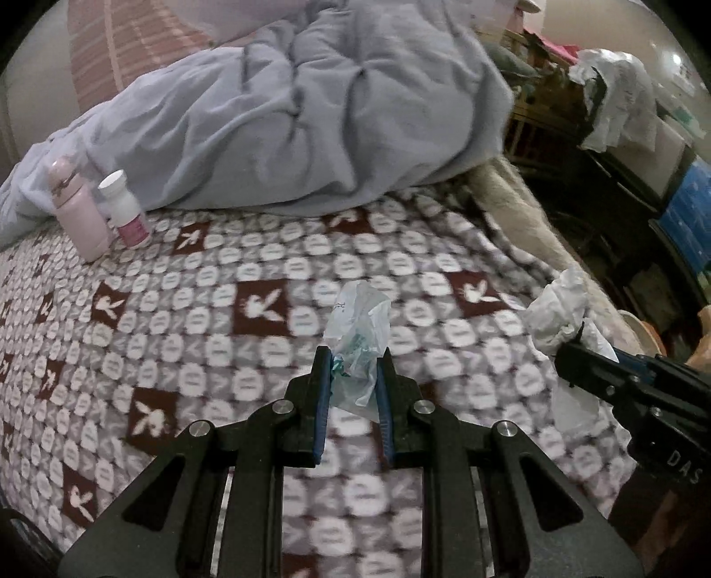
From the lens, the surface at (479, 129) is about 24.8 centimeters away.
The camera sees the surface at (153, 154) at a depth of 25.2 centimeters.
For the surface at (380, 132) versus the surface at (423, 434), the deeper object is the surface at (380, 132).
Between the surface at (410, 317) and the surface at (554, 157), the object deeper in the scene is the surface at (554, 157).
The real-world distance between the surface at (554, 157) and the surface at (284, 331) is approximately 146.6 centimeters.
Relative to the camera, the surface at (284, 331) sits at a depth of 22.0 centimeters.
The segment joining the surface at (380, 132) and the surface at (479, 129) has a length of 12.1 centimeters.
